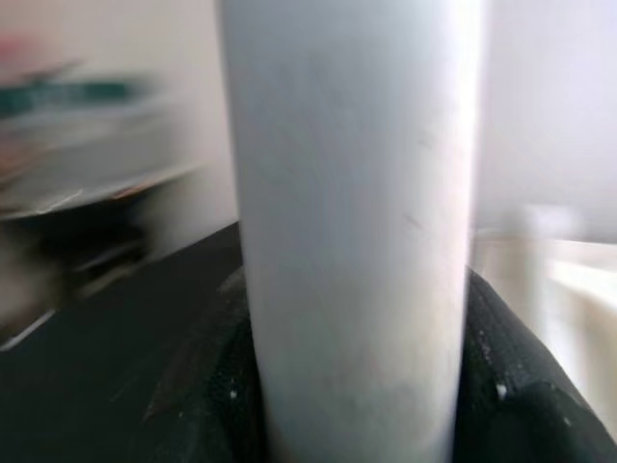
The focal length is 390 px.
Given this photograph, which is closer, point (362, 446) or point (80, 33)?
point (362, 446)

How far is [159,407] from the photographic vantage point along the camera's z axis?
55 millimetres

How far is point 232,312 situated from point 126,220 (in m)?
0.852

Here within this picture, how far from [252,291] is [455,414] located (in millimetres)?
38

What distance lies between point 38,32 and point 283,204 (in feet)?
3.451

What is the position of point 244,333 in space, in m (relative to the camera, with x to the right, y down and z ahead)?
(-0.011, 0.018, 0.064)

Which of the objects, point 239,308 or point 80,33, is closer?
point 239,308

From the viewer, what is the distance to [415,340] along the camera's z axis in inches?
2.15

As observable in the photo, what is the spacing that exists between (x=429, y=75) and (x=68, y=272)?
92.1cm

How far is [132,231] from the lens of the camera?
2.759 feet

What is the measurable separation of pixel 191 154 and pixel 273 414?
859mm

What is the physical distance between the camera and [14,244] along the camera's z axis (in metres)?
0.779

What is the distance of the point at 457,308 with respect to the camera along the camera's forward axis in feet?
0.192

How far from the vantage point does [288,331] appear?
57 millimetres

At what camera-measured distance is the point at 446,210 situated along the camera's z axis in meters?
0.055

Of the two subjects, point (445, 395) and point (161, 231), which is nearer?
point (445, 395)

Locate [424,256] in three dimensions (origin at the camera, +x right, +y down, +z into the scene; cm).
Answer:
(1.6, 0.4, 5.4)

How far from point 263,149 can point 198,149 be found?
85.1 cm

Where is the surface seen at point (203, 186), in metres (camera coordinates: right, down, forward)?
(-0.243, -0.090, 0.888)

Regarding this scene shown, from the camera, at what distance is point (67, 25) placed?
822mm

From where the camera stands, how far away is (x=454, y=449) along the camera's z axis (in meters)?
0.061
